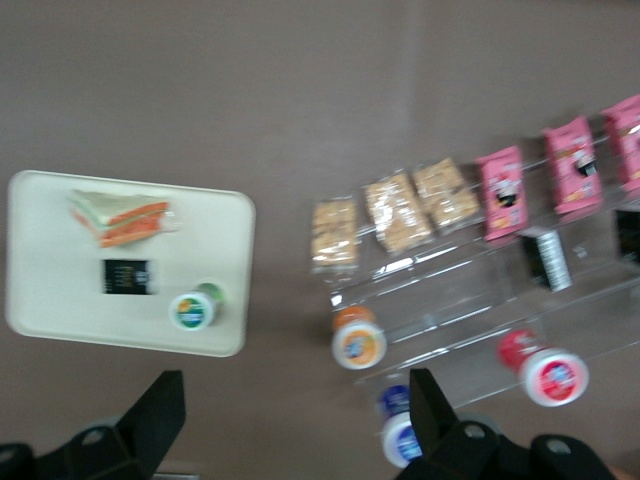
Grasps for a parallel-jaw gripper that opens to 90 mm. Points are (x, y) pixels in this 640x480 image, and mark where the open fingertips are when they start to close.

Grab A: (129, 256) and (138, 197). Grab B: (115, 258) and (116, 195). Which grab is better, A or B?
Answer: B

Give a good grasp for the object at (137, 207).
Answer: [[92, 247], [101, 189]]

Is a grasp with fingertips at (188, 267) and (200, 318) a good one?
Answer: No

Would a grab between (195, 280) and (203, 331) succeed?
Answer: Yes

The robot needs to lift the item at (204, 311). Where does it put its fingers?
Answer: [[181, 287], [214, 326]]

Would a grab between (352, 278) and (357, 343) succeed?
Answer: No

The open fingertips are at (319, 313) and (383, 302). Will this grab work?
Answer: No

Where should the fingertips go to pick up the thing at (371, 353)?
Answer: [[325, 344], [389, 332]]

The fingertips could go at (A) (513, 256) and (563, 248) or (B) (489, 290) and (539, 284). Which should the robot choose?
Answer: A

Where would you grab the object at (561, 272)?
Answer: [[513, 262], [566, 251]]

